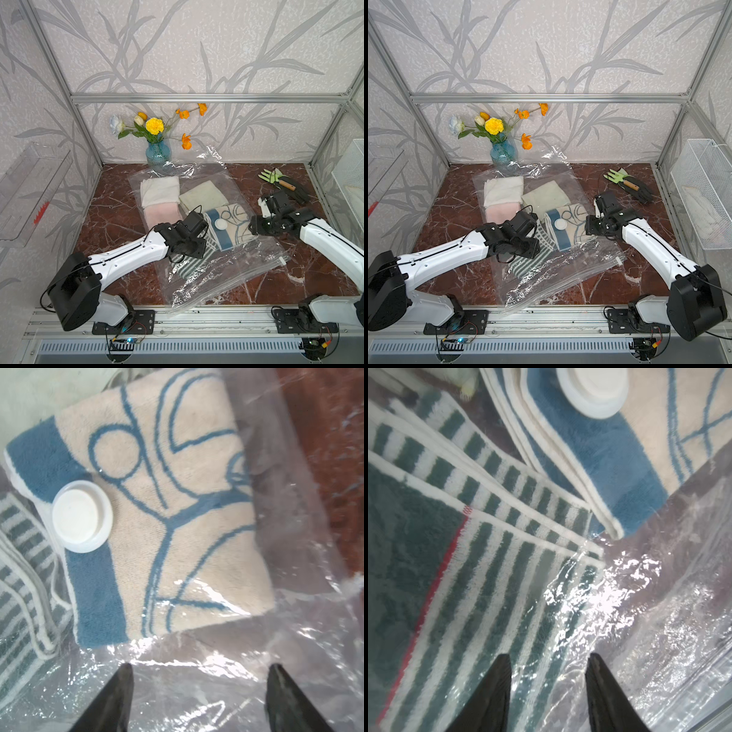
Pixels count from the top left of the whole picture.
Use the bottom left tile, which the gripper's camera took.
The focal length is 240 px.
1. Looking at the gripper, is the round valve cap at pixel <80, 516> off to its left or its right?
Left.
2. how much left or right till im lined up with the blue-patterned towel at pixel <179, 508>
Something like 15 mm left.
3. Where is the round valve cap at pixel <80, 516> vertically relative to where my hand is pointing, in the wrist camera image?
Shift 30 mm up to line up.
